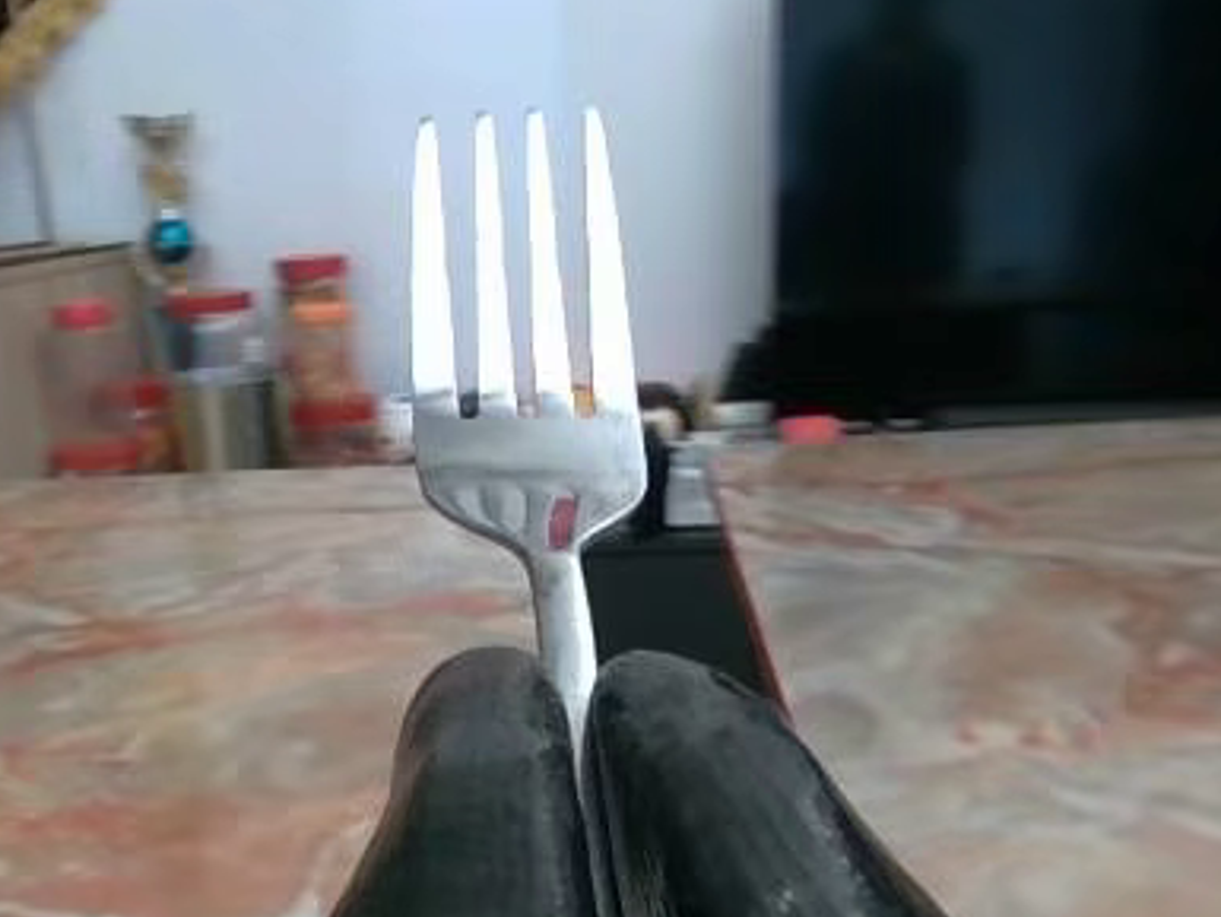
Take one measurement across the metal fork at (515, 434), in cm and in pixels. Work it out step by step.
Actual size ≈ 2.2 cm
Opposite edges: (418, 444), (639, 422)
Size in pixels = sqrt((639 - 418)^2 + (444 - 422)^2) = 222 px
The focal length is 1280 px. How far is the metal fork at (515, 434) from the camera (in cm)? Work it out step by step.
Distance = focal length * actual size / size in pixels = 1280 * 2.2 / 222 = 12.7 cm
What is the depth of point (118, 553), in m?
0.844
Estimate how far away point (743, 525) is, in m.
0.801
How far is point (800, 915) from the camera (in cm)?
6.4
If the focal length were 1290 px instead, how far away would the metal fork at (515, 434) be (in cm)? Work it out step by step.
Distance = focal length * actual size / size in pixels = 1290 * 2.2 / 222 = 12.8 cm
